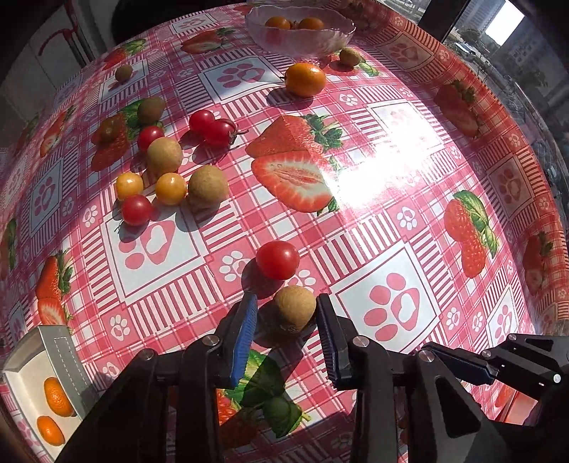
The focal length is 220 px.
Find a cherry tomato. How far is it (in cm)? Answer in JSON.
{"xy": [277, 258], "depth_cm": 11.8}
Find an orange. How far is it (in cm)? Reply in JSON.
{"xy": [305, 79], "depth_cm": 14.5}
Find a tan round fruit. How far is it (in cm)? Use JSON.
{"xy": [208, 187], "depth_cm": 12.2}
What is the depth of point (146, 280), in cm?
12.5
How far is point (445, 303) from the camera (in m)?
0.141
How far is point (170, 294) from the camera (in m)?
0.125
